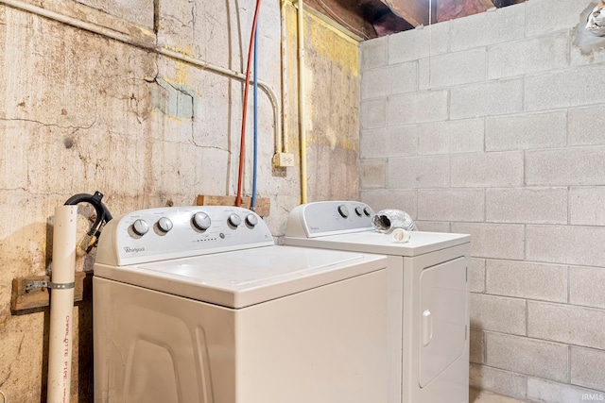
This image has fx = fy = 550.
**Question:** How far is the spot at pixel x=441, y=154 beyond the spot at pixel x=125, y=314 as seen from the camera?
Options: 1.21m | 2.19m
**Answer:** 1.21m

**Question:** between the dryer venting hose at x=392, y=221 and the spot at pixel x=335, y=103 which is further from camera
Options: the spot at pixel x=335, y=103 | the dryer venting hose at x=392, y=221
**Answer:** the spot at pixel x=335, y=103

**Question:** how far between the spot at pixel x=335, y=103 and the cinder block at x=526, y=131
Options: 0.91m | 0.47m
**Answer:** 0.91m

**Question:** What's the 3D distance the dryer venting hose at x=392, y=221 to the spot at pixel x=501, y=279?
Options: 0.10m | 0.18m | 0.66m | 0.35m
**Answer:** 0.66m

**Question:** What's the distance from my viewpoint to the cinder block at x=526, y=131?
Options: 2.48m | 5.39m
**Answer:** 2.48m

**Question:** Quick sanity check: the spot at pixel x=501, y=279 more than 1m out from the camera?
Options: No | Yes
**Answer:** Yes

